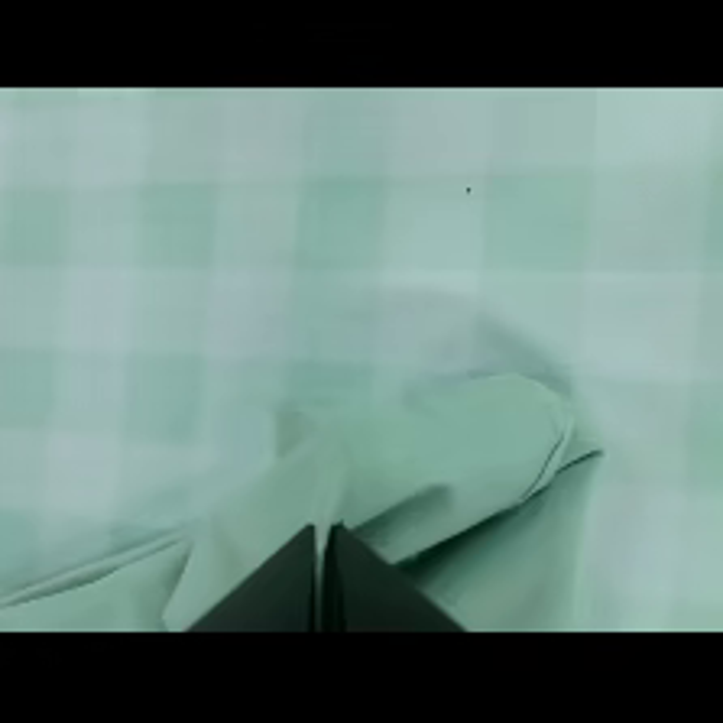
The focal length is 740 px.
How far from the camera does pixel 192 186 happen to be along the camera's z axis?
1.090 feet

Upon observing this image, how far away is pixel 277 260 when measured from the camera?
318 millimetres

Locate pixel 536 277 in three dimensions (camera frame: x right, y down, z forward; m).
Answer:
(0.066, -0.032, 0.288)

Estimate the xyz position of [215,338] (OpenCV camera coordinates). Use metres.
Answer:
(-0.064, -0.010, 0.322)

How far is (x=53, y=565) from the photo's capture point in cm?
33.5

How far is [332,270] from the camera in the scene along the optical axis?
310 mm

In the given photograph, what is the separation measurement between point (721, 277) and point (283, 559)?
0.193 metres

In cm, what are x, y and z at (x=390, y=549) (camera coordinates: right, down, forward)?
(1.1, 7.3, 28.5)

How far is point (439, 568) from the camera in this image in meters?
0.286

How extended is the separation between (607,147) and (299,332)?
0.448ft

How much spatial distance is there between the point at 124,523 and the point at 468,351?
171 millimetres

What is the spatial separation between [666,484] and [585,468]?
0.089 feet

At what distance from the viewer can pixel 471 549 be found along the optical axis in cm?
28.5

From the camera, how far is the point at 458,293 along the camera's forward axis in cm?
29.5

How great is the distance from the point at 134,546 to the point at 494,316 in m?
0.186

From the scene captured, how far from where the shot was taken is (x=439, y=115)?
305 millimetres

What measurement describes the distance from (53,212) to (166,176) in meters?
0.062

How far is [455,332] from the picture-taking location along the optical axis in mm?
294
